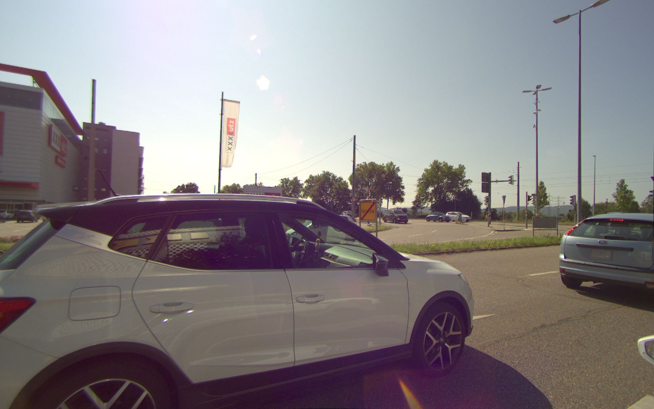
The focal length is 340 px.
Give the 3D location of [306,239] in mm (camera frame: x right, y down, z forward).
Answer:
(-220, 299, 3225)

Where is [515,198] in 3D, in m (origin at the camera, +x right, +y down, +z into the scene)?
(39.71, -1.80, 71.43)

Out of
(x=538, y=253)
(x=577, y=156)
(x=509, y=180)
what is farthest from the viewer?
(x=509, y=180)

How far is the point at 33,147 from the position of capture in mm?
65476

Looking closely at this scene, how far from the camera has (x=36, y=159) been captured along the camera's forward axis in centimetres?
6577

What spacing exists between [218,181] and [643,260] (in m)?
24.6

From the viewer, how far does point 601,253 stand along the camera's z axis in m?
5.83

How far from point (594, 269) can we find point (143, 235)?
6.98 m

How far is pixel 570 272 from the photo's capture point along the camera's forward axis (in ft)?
20.5

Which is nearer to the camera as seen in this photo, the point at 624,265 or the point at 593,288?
the point at 624,265

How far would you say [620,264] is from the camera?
5.58 meters

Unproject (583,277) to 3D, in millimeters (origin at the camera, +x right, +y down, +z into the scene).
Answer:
(4869, 1298, 6425)

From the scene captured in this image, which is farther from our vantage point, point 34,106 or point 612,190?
point 34,106

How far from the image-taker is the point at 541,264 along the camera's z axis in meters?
9.06

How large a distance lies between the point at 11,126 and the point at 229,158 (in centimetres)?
6530

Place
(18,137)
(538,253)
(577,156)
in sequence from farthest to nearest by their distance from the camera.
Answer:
(18,137) > (577,156) > (538,253)

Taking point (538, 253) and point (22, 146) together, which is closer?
point (538, 253)

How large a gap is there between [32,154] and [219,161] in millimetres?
63573

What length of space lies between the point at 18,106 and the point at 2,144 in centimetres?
752

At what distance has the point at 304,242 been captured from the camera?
323 cm

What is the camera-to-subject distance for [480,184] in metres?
41.8

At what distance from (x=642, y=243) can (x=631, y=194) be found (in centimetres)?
7100

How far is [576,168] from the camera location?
1839 cm
